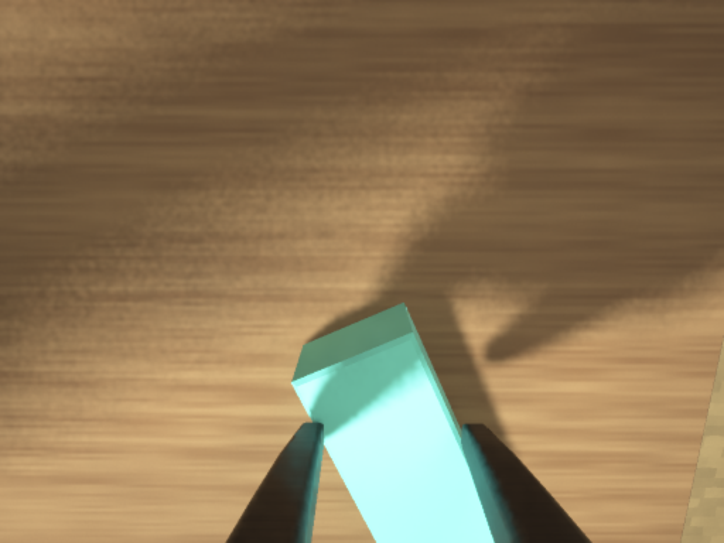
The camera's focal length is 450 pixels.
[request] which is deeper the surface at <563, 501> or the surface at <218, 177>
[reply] surface at <563, 501>
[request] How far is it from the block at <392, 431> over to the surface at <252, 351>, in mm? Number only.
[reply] 61
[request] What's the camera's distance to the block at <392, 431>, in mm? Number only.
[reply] 141
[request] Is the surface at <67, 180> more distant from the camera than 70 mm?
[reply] yep
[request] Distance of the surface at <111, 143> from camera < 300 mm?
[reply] yep
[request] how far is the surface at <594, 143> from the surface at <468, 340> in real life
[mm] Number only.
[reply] 80
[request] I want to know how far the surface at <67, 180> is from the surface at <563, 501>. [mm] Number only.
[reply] 223
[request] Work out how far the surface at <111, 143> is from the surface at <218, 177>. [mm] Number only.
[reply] 37
